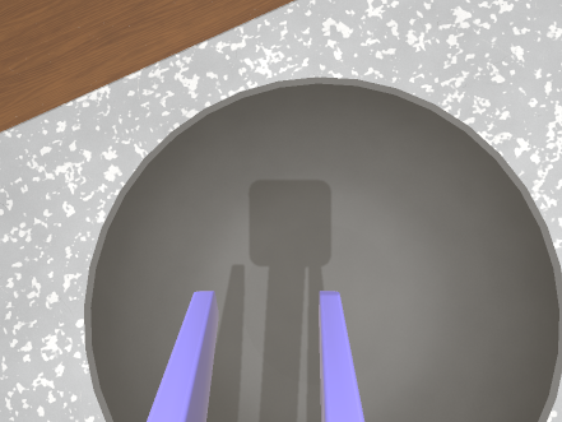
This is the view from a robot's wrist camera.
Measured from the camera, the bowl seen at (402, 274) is 253 millimetres away.
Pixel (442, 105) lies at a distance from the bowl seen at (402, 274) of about 93 millimetres.
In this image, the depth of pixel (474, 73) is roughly 267 millimetres.
